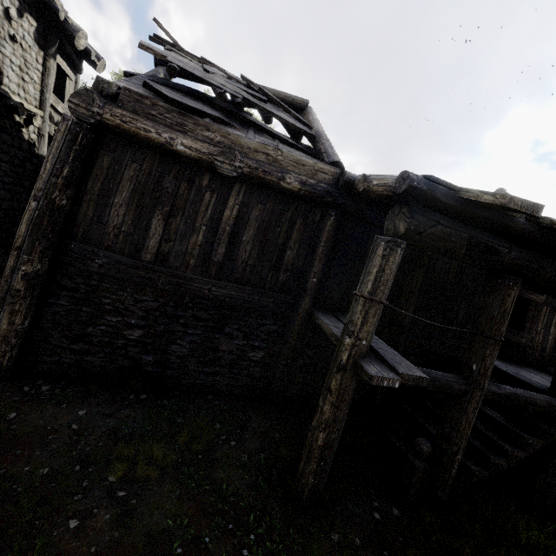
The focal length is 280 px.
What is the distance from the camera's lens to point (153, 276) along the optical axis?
17.2ft

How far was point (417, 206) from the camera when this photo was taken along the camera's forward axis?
12.6 feet

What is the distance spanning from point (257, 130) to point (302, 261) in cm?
330

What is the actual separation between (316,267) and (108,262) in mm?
4015

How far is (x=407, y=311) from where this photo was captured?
6.51 metres

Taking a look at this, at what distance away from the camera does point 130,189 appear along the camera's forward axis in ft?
16.6

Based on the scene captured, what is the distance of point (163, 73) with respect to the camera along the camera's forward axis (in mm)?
8109

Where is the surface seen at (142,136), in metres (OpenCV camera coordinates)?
(-2.40, -2.49, 4.91)

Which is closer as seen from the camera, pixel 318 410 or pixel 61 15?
pixel 318 410

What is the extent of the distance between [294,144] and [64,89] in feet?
29.8

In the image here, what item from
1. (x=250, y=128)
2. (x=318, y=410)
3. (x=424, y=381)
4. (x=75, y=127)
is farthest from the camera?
(x=250, y=128)

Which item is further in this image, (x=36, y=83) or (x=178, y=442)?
(x=36, y=83)

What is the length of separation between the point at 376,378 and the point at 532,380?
15.8 feet

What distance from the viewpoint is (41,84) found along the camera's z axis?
8.20m

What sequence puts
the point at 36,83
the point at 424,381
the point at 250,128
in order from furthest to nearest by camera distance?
1. the point at 36,83
2. the point at 250,128
3. the point at 424,381

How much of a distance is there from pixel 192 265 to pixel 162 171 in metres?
1.81

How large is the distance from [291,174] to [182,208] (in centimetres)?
224

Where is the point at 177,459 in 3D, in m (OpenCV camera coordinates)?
(-1.54, 2.79, 4.28)

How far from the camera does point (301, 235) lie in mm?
5891

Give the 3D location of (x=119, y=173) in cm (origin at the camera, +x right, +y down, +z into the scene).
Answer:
(-285, -188, 500)

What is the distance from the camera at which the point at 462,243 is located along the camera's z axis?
408cm

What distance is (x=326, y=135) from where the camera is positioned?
23.7ft

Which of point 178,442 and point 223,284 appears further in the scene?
point 223,284
